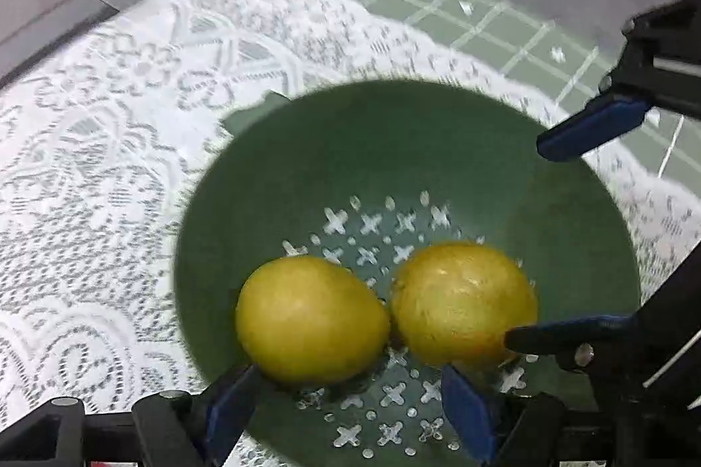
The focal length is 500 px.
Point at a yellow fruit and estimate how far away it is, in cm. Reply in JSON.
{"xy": [310, 321], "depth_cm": 19.8}
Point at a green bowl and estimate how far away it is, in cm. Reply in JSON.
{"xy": [358, 174], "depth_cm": 27.6}
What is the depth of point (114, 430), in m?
0.091
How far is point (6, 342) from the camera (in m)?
0.250
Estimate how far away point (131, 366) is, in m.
0.247
